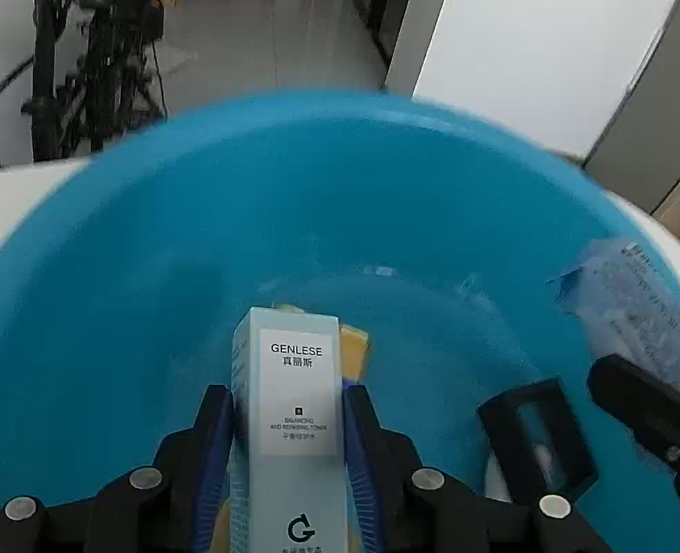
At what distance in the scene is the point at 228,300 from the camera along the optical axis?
0.209 m

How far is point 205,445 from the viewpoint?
3.46 inches

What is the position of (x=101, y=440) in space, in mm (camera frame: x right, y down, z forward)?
(-93, 66, 141)

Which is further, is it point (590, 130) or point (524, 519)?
point (590, 130)

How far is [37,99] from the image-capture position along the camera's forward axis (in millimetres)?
519

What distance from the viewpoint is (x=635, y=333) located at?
10.7cm

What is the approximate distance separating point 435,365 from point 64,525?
0.197m

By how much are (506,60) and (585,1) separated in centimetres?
40.0

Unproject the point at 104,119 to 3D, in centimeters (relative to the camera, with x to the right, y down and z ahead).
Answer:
(-61.0, -42.4, 95.1)

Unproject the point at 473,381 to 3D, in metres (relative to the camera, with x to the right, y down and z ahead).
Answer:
(0.075, 0.057, 0.226)

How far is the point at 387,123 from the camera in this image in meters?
0.197

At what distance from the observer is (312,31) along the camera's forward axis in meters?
2.003

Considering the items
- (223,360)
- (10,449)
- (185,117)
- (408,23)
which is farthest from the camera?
(408,23)

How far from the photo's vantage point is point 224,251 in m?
0.195

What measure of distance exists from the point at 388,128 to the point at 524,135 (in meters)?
1.690

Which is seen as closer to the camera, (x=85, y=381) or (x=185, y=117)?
(x=85, y=381)

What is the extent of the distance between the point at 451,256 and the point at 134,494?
210 millimetres

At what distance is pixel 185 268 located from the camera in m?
0.181

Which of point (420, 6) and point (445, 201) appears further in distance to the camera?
point (420, 6)

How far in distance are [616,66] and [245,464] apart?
1.856 meters

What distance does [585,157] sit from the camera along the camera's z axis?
171.2 centimetres

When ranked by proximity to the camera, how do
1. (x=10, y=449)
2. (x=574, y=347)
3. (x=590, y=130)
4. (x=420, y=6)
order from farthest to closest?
(x=590, y=130) > (x=420, y=6) > (x=574, y=347) > (x=10, y=449)

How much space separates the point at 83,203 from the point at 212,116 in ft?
0.225
